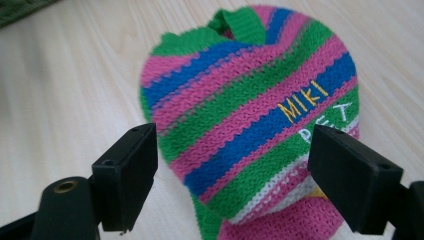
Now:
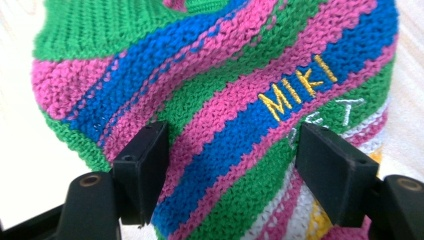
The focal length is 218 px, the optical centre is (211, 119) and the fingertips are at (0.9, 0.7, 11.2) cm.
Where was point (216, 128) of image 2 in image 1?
[245, 125]
